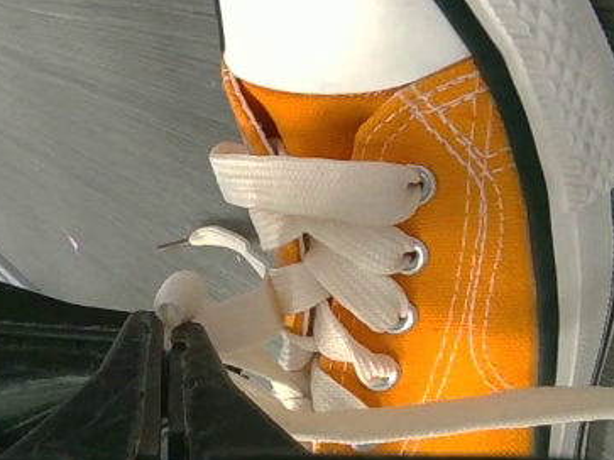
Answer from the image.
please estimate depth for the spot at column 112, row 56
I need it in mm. 302
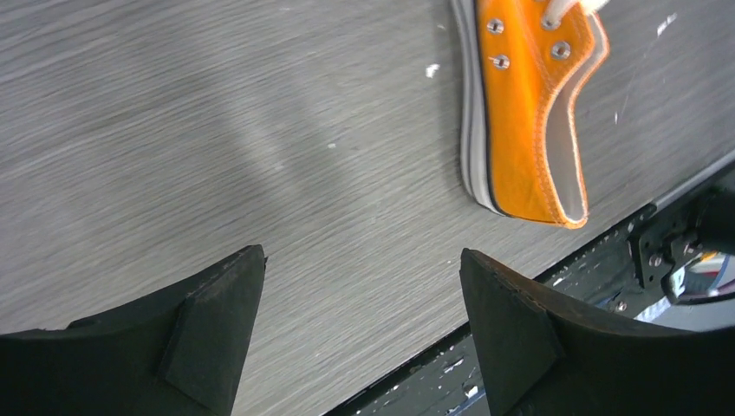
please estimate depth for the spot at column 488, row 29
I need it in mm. 215
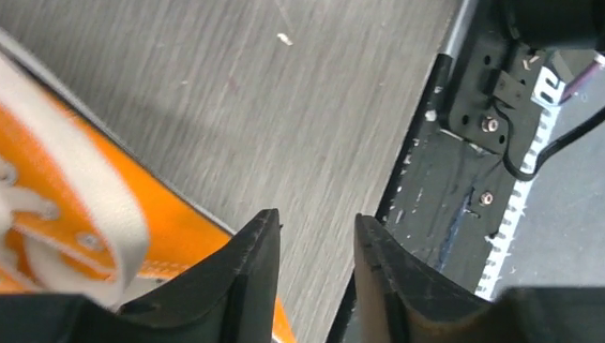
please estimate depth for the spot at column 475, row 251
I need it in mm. 332
